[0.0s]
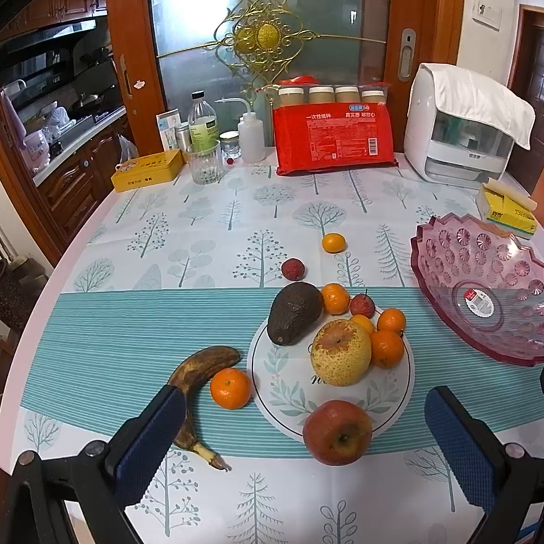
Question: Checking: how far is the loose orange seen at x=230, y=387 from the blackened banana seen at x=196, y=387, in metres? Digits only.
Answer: 0.052

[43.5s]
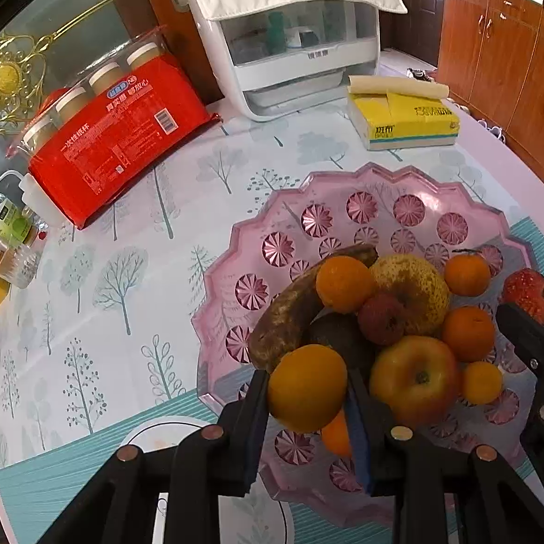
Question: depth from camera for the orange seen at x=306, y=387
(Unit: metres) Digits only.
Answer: 0.101

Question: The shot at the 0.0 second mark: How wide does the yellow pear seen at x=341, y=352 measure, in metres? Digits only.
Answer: 0.064

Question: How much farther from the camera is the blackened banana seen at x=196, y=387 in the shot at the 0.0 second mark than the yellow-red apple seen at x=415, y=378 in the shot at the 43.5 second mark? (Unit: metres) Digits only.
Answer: 0.133

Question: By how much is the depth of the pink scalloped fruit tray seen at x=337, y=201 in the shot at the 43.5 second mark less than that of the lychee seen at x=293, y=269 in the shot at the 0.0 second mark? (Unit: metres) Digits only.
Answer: 0.154

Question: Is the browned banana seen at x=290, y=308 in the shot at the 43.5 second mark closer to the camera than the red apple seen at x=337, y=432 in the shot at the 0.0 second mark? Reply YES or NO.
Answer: YES

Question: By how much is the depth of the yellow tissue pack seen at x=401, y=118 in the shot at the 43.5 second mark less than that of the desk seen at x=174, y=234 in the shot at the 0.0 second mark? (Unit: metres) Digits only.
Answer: 0.200

